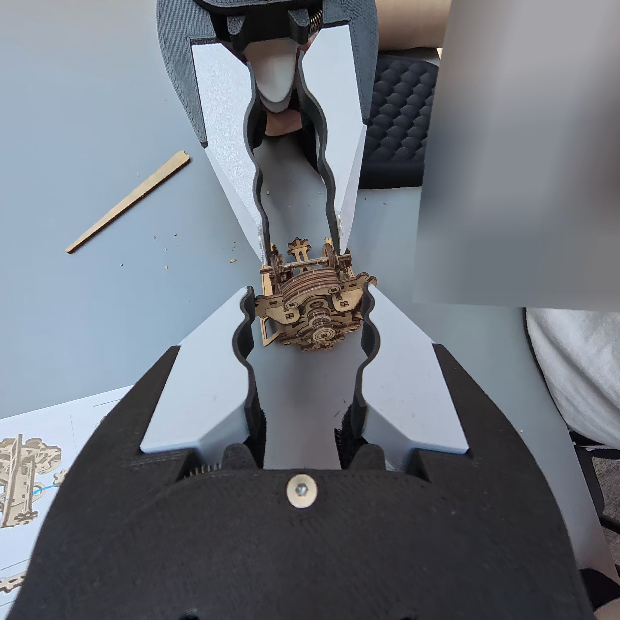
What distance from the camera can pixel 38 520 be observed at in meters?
0.139

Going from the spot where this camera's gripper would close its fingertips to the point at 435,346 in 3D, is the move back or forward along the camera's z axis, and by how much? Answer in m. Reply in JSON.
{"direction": "back", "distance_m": 0.062}

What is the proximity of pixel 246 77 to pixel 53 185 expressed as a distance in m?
0.147

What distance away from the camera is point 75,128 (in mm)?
178

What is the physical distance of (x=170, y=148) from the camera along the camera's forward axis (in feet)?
0.633

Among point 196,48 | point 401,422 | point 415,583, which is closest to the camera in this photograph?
point 415,583

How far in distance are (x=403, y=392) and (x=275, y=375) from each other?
4.90 inches

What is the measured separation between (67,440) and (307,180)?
240 mm

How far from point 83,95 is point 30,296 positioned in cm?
14.5

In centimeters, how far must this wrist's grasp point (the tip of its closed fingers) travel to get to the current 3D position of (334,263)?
2.0

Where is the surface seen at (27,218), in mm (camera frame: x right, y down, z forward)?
(-175, -57, 161)

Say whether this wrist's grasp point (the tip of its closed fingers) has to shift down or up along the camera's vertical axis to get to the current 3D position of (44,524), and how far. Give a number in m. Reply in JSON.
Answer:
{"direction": "down", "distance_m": 0.055}

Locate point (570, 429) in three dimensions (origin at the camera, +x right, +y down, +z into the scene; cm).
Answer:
(25.4, 11.7, 25.4)

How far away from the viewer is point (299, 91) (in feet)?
0.430

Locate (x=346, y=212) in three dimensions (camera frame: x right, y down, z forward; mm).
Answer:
(20, -52, 140)

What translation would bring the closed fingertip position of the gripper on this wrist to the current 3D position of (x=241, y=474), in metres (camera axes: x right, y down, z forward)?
(-0.013, 0.047, -0.100)

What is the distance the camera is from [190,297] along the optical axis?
179mm

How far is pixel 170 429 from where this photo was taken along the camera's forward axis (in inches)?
2.57

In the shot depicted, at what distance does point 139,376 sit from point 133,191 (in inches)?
4.89

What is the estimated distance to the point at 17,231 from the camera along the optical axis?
159 mm

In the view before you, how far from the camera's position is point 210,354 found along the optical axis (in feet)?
0.288

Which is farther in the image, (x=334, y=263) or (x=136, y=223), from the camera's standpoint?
(x=136, y=223)

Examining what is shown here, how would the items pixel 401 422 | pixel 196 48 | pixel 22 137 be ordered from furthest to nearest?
1. pixel 22 137
2. pixel 196 48
3. pixel 401 422

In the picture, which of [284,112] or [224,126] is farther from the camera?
[284,112]

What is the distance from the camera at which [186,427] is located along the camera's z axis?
6.5cm

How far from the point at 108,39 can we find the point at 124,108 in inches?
2.29

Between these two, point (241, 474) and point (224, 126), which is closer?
point (241, 474)
